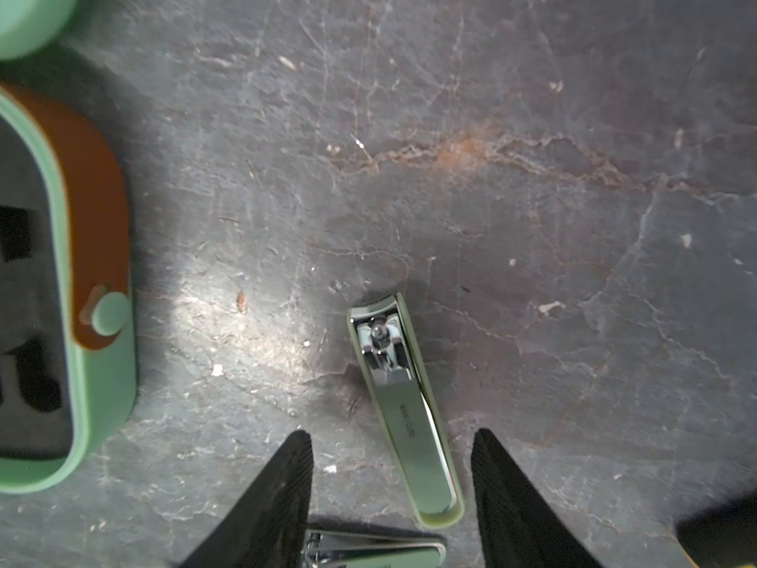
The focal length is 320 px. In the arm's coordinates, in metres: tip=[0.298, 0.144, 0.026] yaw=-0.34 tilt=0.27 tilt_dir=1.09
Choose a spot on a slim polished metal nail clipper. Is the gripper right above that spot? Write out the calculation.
Slim polished metal nail clipper: pixel (402, 403)
Going straight down, the gripper lands at: (392, 423)
Offset right in the image ≈ 0.003 m
Offset up in the image ≈ 0.009 m
Image right, in the arm's axes = (cos(yaw), sin(yaw)) = (cos(-0.34), sin(-0.34)) = (0.943, -0.333)
Image up, in the arm's axes = (-sin(yaw), cos(yaw)) = (0.333, 0.943)
Move = offset right × image right + offset up × image up = 0.003 × (0.943, -0.333) + 0.009 × (0.333, 0.943) = (0.006, 0.007) m
Goal = tip + move = (0.298, 0.144) + (0.006, 0.007) = (0.304, 0.151) m
Length of the move = √(0.006² + 0.007²) = 0.009 m
Lined up (within 0.02 m)? 0.009 < 0.02, so yes
